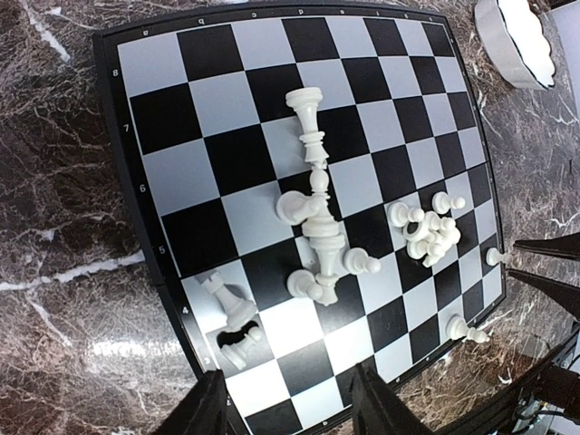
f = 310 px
Operator: How far is the pawn at (462,328) from me, looking through this camera?
A. 0.38 m
B. 0.21 m
Robot: B
Operator: between the spot at (171,315) and the spot at (408,158) which is further from camera
A. the spot at (408,158)
B. the spot at (171,315)
Robot: A
Operator: For this image, determine the depth of the spot at (50,79).
A. 0.13 m
B. 0.06 m
Robot: A
Operator: quick q: the rook at (225,302) farther from cam than the spot at (470,188)?
A. No
B. Yes
Robot: A
Operator: Determine the distance from the spot at (50,79) to the spot at (55,420).
A. 0.05 m
B. 0.10 m
C. 0.21 m
D. 0.43 m
Robot: C
Operator: Quick one: depth of the spot at (55,420)?
A. 0.06 m
B. 0.03 m
C. 0.13 m
Robot: C
